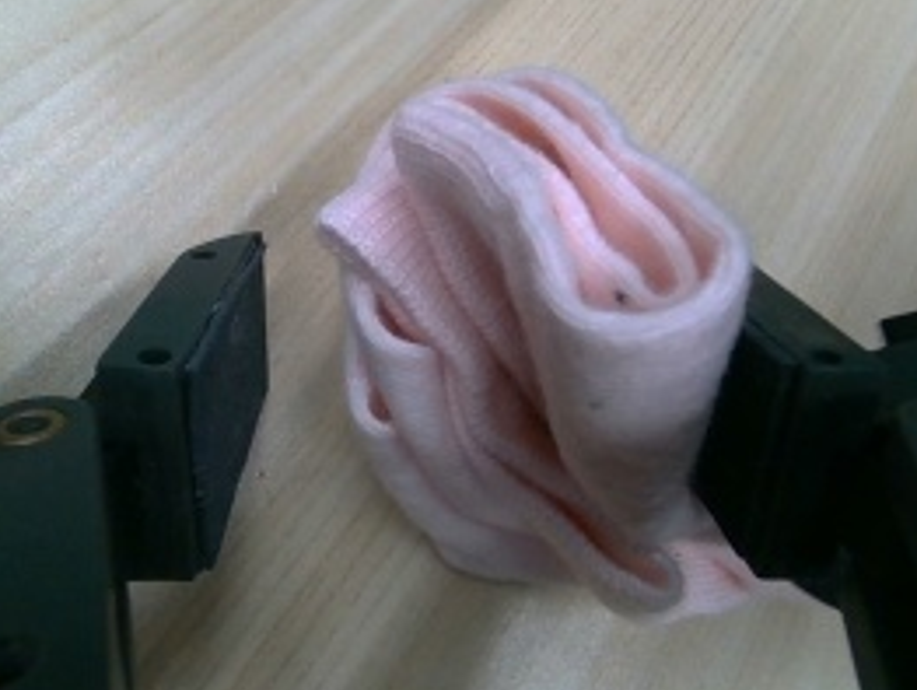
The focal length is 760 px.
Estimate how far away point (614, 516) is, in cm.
8.5
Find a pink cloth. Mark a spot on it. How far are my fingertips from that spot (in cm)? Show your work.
Where the fingertips would meet: at (469, 307), depth ~ 11.2 cm
Pink cloth: at (544, 264), depth ~ 7.3 cm
Forward = object depth - fingertip depth = 7.3 - 11.2 = -3.9 cm
Right of the fingertips ~ 0.4 cm
Down from the fingertips ~ -0.5 cm
Straight-line distance = sqrt(forward**2 + right**2 + down**2) = sqrt((-3.9)**2 + 0.4**2 + (-0.5)**2) = 4.0 cm
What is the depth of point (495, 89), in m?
0.089
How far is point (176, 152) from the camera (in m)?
0.113
